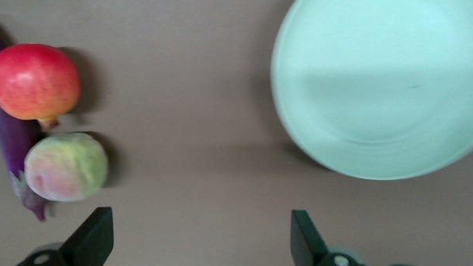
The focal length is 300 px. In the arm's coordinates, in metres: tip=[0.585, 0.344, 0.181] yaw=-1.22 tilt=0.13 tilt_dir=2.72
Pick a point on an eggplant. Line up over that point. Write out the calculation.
Eggplant: at (3, 127)
Spot straight below the gripper: (227, 125)
Offset right in the picture ≈ -0.237 m
Offset up in the picture ≈ 0.006 m
Picture right, in the arm's axes = (cos(yaw), sin(yaw)) = (cos(-1.22), sin(-1.22)) = (0.344, -0.939)
Picture up, in the arm's axes = (-sin(yaw), cos(yaw)) = (0.939, 0.344)
Move = offset right · picture right + offset up · picture up = -0.237 · (0.344, -0.939) + 0.006 · (0.939, 0.344) = (-0.076, 0.225) m
New position = tip + move = (0.585, 0.344) + (-0.076, 0.225) = (0.509, 0.569) m
Distance to move = √((-0.076)² + 0.225²) = 0.237 m
Already lined up (within 0.02 m)? 0.237 ≥ 0.02, so no
